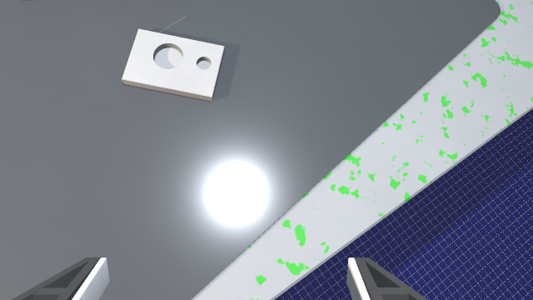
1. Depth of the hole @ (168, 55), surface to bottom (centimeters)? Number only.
0.7
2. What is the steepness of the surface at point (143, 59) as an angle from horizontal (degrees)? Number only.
0
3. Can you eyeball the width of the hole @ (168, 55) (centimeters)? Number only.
2.4
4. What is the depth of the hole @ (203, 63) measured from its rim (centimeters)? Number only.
0.6
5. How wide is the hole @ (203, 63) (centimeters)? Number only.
1.2
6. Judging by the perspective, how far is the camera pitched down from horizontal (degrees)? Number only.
72
